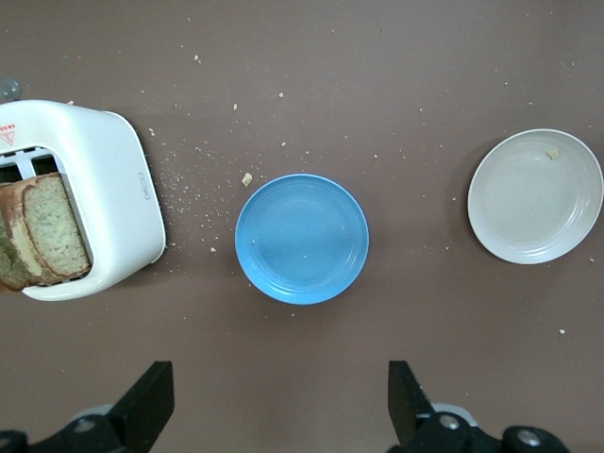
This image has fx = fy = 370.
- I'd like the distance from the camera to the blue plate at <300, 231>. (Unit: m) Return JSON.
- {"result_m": 0.556}
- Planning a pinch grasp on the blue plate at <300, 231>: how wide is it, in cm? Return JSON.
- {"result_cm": 19.6}
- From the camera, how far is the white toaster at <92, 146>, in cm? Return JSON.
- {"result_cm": 41.0}
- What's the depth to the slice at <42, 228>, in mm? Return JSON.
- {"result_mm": 377}
